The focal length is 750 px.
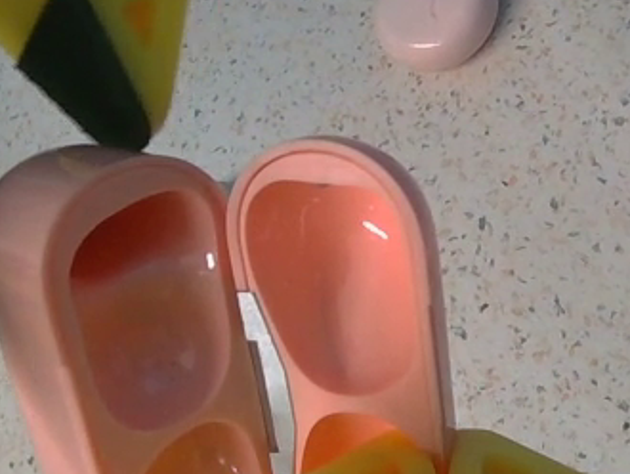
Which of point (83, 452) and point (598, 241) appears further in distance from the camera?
point (598, 241)

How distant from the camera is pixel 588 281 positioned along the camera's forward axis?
0.231 meters

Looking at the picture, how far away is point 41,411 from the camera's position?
0.086m

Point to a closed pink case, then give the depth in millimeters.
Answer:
(438, 6), 265 millimeters

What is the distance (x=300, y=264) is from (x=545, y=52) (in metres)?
0.204

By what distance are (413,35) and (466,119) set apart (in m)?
0.037

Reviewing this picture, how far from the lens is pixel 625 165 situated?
23.2 cm

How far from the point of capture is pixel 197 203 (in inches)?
3.22

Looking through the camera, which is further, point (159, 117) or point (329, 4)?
point (329, 4)

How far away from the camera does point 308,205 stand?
0.080 metres

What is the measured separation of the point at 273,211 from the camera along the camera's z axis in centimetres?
8.1

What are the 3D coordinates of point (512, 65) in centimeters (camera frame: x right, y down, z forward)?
(7.2, -6.3, 26.4)

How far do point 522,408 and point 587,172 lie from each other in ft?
0.262

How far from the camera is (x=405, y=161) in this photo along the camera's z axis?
0.923 feet

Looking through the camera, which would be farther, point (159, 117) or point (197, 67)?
point (197, 67)

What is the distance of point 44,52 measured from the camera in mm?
94

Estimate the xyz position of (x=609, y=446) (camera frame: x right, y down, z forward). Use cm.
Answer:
(8.8, 6.3, 21.8)
